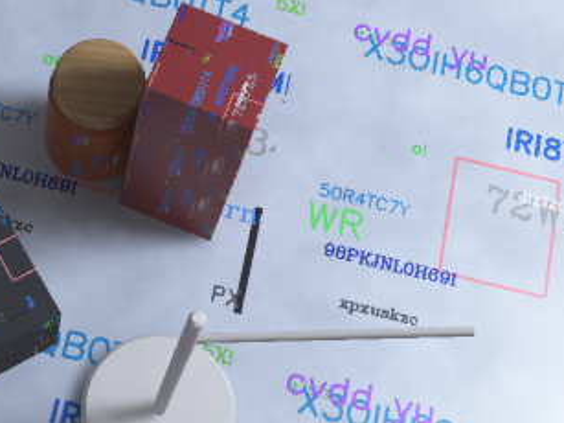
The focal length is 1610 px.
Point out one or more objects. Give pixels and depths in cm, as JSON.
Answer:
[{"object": "jar", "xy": [92, 109], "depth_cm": 108.2}, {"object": "box", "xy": [197, 118], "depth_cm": 100.2}]

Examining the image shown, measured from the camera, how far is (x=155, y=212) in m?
1.17

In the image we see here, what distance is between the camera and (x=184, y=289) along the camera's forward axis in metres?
1.17

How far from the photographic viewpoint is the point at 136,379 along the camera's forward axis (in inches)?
44.24

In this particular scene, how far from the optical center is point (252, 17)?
1.25 metres
